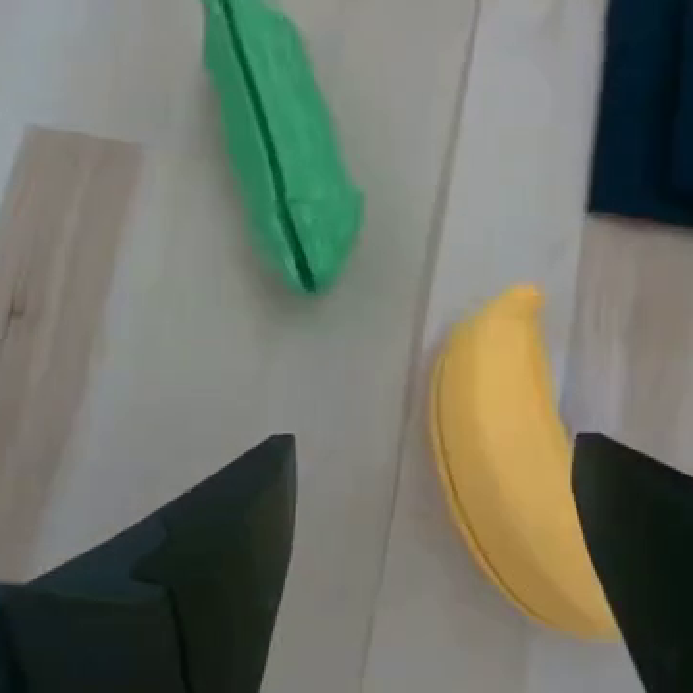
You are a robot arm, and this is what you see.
1. so is the banana at pixel 501,445 left of the tool tip or what
nope
2. How far forward along the gripper's pointing direction does the banana at pixel 501,445 sit relative to the gripper's fingertips, in meters?
0.040
